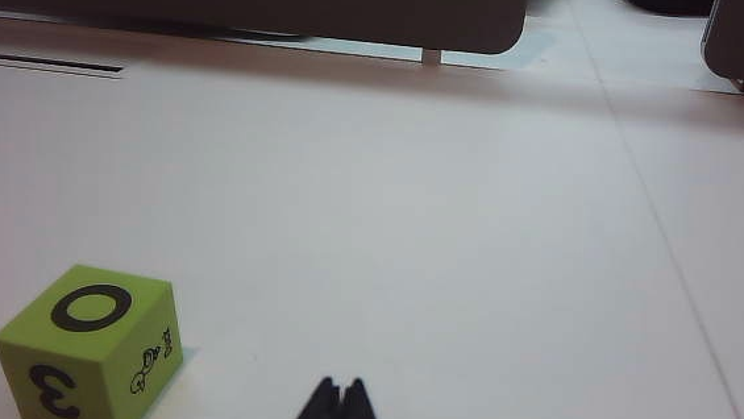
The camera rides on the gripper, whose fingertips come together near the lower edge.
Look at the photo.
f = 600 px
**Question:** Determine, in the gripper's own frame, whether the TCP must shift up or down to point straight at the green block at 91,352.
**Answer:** You'd move down.

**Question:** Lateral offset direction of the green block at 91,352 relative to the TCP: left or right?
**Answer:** I'm going with left.

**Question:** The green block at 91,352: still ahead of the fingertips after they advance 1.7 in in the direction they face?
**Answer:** yes

